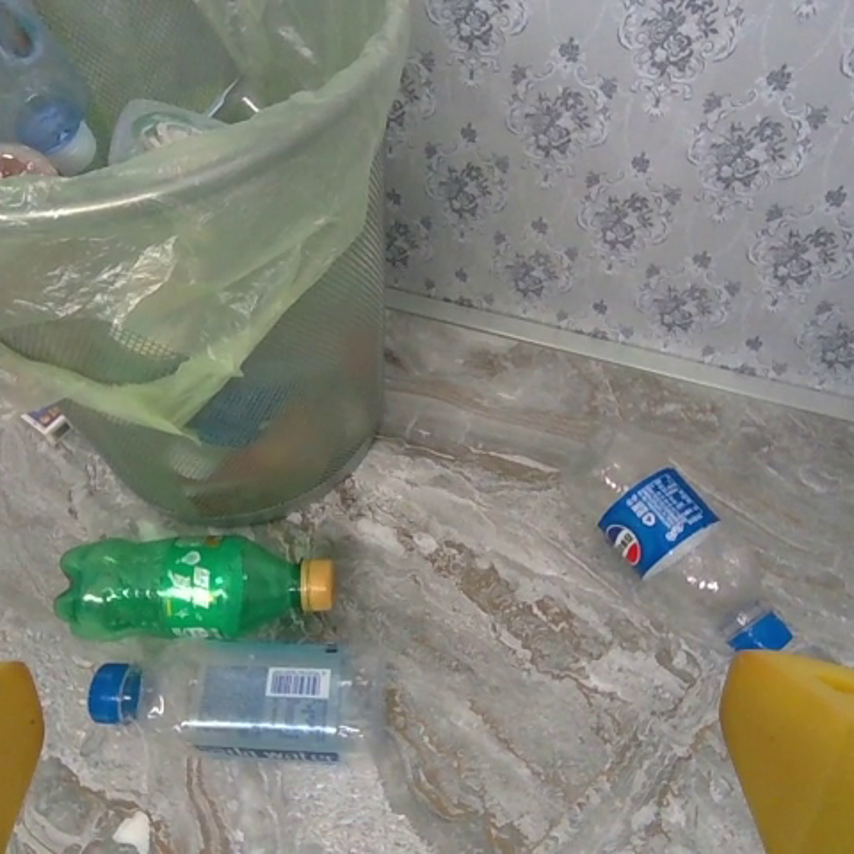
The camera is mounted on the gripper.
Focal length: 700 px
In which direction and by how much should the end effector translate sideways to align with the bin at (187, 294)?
left by 7 cm
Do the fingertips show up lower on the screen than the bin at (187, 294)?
yes
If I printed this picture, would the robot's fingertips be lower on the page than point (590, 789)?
no
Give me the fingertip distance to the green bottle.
32 cm
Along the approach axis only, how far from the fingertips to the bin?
18 cm
